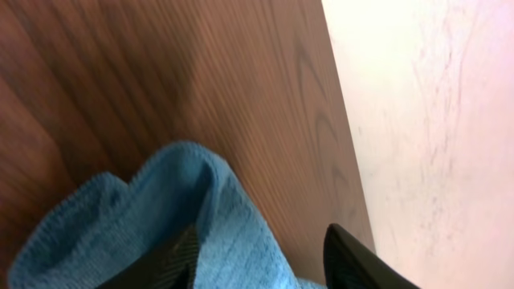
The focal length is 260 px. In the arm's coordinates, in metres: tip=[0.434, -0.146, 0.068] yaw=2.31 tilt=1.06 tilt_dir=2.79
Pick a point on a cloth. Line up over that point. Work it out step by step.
Cloth: at (116, 217)
Going straight down, the gripper lands at: (131, 203)
Offset right in the image ≈ -0.016 m
Offset up in the image ≈ 0.000 m
Image right, in the arm's axes = (cos(yaw), sin(yaw)) = (cos(2.31), sin(2.31)) = (-0.674, 0.739)
Image up, in the arm's axes = (-sin(yaw), cos(yaw)) = (-0.739, -0.674)
Move = offset right * image right + offset up * image up = -0.016 * (-0.674, 0.739) + 0.000 * (-0.739, -0.674) = (0.011, -0.012) m
Goal = tip + move = (0.434, -0.146) + (0.011, -0.012) = (0.445, -0.158) m
Distance to move = sqrt(0.011^2 + (-0.012)^2) = 0.016 m
Lined up to begin with (within 0.02 m)? 0.016 < 0.02, so yes
